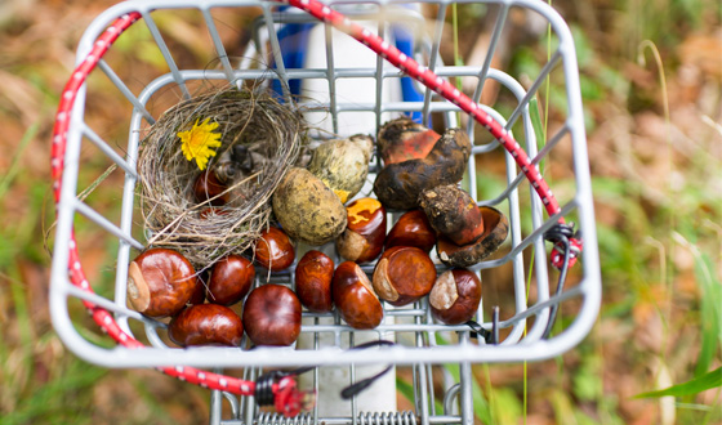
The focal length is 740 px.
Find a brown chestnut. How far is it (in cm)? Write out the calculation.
Location: (206, 326)
Endpoints: (168, 327), (243, 326)
Size in the image = √((243 - 168)² + (327 - 326)²) = 75 px
Real size ≈ 3.1 cm
Distance = focal length × real size / size in the image = 740 × 3.1 / 75 = 30.6 cm
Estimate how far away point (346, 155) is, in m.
0.336
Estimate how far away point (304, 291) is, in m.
0.323
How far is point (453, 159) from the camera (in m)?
0.325
